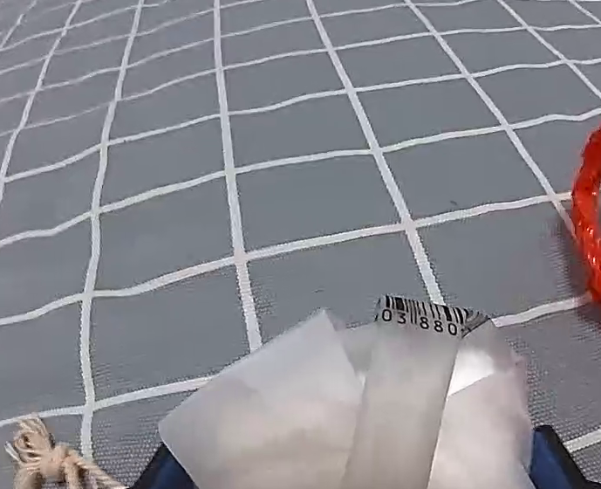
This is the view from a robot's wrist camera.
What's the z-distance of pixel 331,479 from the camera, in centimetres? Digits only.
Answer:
8.3
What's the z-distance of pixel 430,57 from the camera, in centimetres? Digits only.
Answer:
22.1
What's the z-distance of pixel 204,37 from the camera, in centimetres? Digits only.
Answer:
25.8
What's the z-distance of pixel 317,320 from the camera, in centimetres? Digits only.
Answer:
10.6
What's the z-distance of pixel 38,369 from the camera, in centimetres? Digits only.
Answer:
14.3
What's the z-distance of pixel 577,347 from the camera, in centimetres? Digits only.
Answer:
12.6
